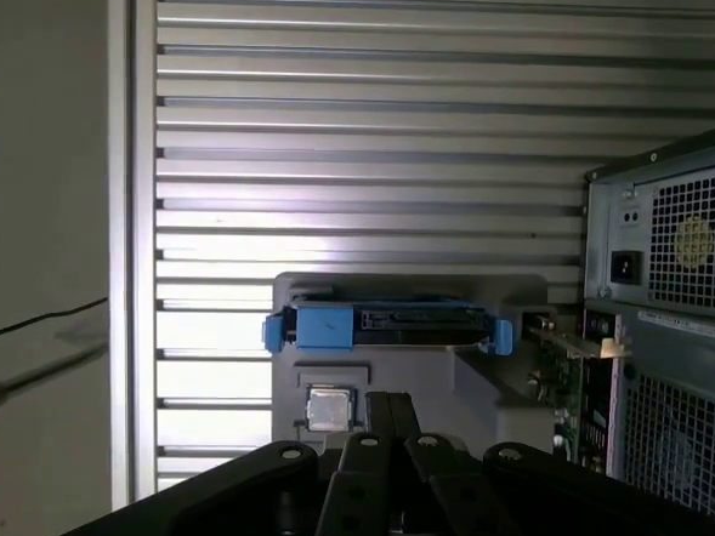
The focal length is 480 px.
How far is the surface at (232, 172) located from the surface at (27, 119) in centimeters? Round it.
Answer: approx. 107 centimeters
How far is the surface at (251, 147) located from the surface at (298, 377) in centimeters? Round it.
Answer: approx. 18 centimeters
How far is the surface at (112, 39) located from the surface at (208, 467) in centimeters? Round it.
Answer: approx. 35 centimeters
